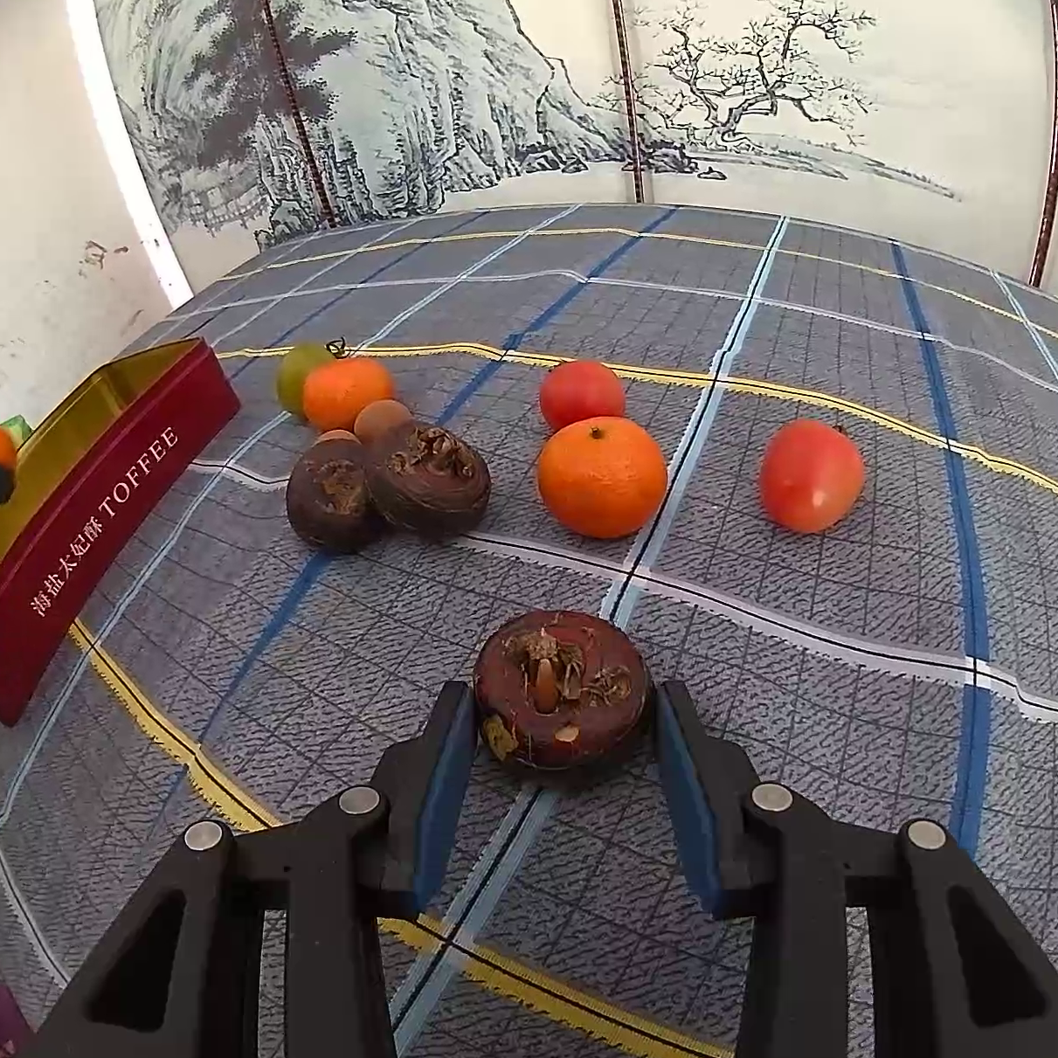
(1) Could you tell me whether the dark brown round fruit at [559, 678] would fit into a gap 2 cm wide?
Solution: no
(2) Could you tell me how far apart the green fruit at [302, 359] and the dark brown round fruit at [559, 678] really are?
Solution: Straight line: 20.9 cm.
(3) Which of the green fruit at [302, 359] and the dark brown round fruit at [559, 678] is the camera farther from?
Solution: Looks like the green fruit.
